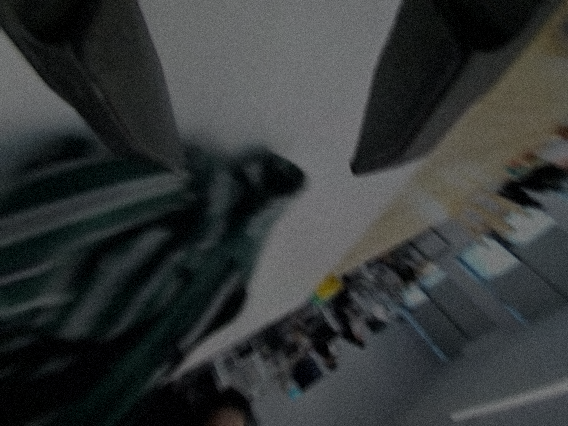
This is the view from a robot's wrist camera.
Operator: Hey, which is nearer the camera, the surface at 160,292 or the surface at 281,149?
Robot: the surface at 160,292
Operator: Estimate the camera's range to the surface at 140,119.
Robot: around 67 mm
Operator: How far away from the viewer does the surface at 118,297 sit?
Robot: around 146 mm
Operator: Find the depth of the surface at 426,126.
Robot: around 61 mm
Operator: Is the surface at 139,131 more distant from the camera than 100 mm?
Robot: no
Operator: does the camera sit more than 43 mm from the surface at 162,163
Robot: yes
